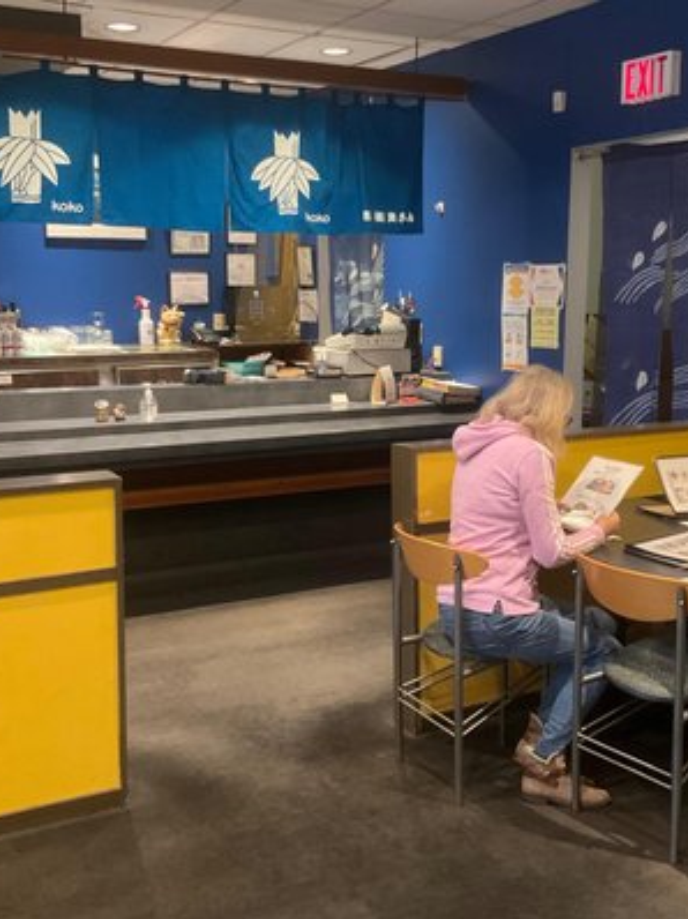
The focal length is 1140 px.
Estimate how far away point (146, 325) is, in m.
8.508
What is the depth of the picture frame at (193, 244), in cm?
913.3
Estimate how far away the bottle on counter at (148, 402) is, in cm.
598.8
